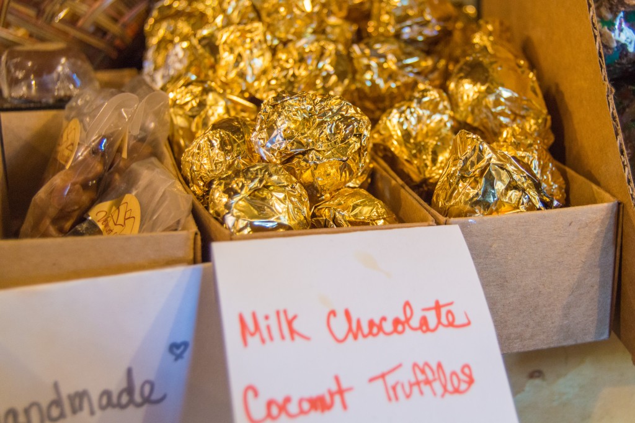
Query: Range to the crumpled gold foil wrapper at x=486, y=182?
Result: Maybe 29.1 cm.
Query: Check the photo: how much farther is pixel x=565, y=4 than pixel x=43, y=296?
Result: Just about 10.2 cm.
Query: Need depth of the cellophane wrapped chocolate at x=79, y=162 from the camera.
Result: I'd say 30.5 cm.
